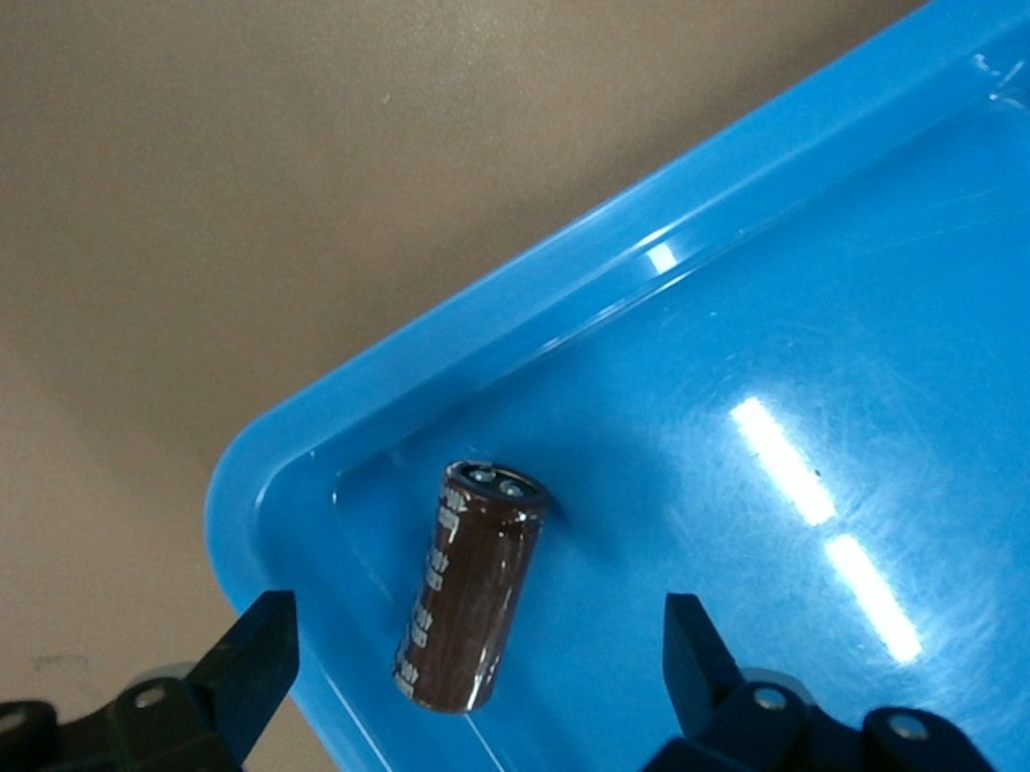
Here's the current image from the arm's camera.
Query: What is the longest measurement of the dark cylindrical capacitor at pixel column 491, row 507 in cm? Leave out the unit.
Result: 6.5
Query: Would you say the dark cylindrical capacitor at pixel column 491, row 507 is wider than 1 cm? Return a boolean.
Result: True
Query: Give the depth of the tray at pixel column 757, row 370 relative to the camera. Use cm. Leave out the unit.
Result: 16.9
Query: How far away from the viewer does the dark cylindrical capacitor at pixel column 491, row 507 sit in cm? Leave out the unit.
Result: 15.1
